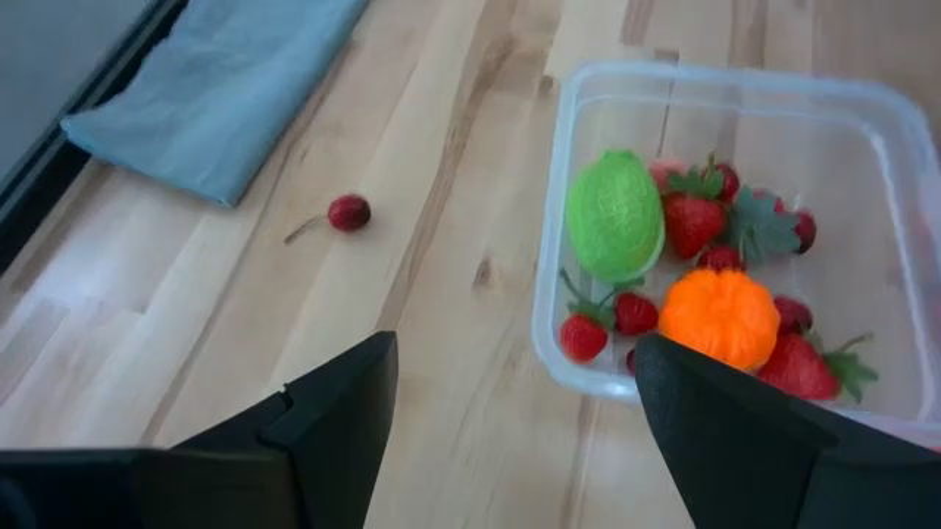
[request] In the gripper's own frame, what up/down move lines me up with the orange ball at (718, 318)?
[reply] Down 3.9 cm.
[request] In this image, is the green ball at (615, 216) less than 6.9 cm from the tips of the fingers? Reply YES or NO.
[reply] NO.
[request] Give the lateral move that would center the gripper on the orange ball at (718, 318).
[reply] Right 10.1 cm.
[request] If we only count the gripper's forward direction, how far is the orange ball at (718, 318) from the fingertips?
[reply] 10.0 cm.
